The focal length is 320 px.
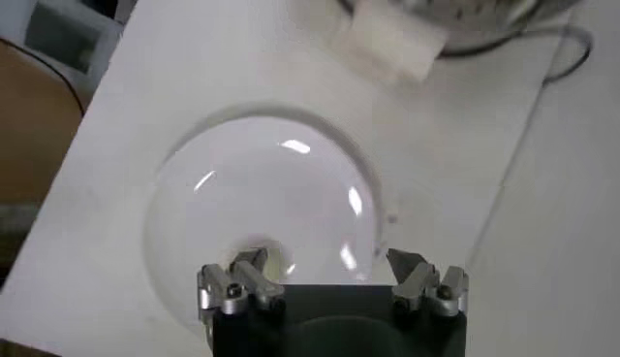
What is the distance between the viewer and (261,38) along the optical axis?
1.442 ft

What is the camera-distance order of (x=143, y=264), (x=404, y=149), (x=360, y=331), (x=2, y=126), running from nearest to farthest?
(x=360, y=331)
(x=143, y=264)
(x=404, y=149)
(x=2, y=126)

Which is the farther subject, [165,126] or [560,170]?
[560,170]

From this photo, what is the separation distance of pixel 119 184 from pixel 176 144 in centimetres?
9.2

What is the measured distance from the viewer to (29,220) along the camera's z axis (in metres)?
1.013

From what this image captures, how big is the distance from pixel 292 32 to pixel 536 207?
1.531 ft

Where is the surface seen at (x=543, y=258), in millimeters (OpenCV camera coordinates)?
(378, 129, 516)

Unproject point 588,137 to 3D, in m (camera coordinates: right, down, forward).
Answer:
(0.455, -0.070, 0.520)

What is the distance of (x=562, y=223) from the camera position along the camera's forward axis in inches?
20.46

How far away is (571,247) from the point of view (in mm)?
525

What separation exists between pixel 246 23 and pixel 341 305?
1.347 feet

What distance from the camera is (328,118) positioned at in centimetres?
45.9

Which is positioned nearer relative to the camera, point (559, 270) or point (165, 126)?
point (165, 126)

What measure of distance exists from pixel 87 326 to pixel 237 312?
41.0cm

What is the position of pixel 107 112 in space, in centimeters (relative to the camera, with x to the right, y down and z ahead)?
(-27.1, -8.9, 41.3)

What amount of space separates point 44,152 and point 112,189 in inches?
28.74

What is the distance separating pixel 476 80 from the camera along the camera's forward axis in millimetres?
490

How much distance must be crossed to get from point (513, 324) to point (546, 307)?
2.65 inches

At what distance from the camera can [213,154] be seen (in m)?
0.422

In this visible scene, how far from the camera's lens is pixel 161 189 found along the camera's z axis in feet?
1.340

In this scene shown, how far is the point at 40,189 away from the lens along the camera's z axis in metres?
0.931

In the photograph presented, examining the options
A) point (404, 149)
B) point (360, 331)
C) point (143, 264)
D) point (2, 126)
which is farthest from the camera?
point (2, 126)

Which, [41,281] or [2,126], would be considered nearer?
[41,281]
